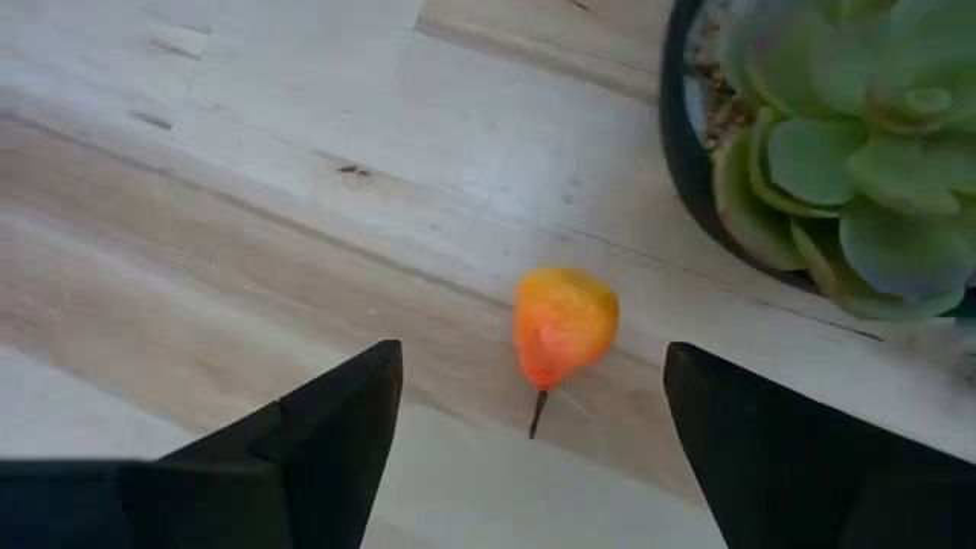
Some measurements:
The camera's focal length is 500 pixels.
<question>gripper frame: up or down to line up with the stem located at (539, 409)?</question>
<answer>down</answer>
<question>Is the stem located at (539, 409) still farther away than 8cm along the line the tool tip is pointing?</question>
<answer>no</answer>
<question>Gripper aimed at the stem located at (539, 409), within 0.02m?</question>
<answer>no</answer>
